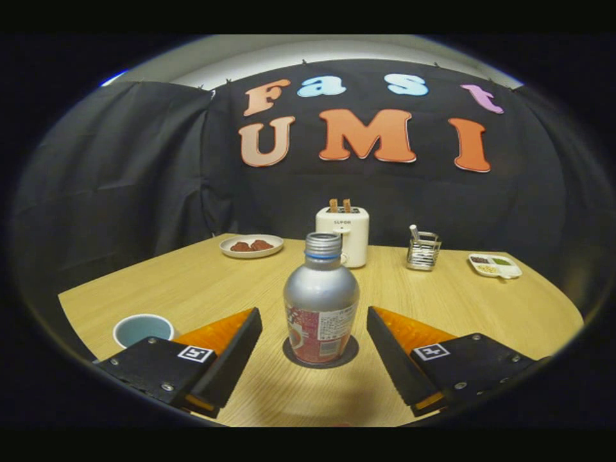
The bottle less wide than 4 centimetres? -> nope
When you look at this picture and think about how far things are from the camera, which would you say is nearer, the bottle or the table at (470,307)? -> the bottle
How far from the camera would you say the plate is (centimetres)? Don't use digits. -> sixty-nine centimetres
